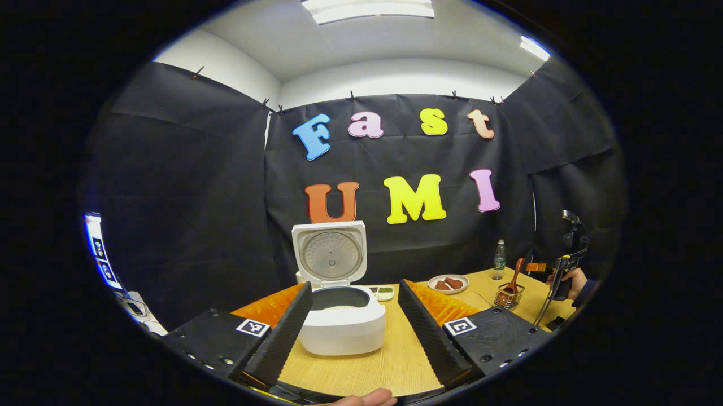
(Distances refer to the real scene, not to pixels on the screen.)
What is the Euclidean distance between the point at <438, 113> and the point at <356, 232>?

1107 millimeters

What is the Euclidean distance between the point at <415, 161> and the point at <250, 129>?

1068 millimeters

What is the Euclidean distance between the point at <258, 136> and the point at <225, 201>?

543 millimeters

Does the point at <356, 232> fall at a range of less than 740 millimeters from the camera? True or false?

True

Could you estimate how far the point at <275, 132> is from the camera?

1065 millimeters

Could you figure out which of the point at <225, 201> and the point at <258, 136> is farther away?

The point at <258, 136>

